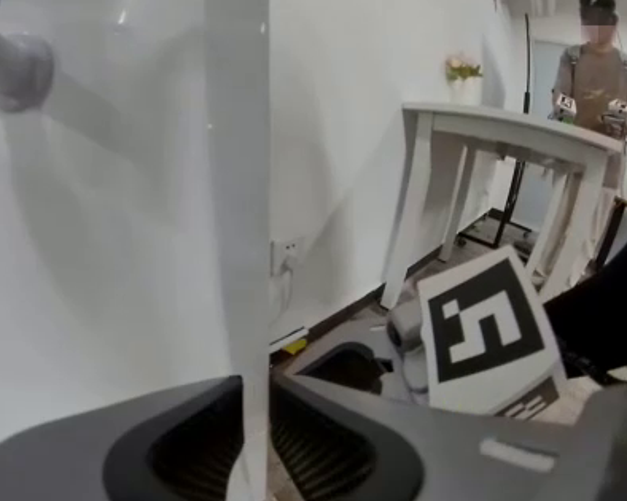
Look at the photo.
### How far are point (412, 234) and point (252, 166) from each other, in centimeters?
Roughly 87.2 cm

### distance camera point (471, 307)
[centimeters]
Roughly 11.4 cm

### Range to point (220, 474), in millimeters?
Roughly 71 mm

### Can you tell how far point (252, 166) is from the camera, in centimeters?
Roughly 8.2 cm

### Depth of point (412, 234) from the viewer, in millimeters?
Roughly 866 mm

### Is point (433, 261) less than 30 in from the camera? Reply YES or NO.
NO

